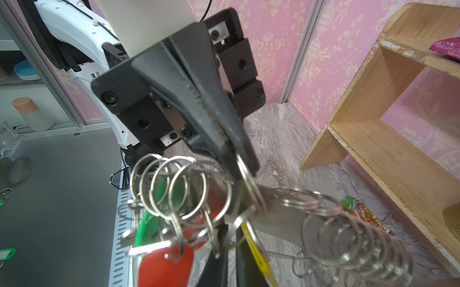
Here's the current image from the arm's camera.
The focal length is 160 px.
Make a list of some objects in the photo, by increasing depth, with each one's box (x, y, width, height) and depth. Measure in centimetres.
- wooden shelf: [300, 3, 160, 272]; 34.8 cm
- green snack packet: [341, 196, 54, 39]; 52.9 cm

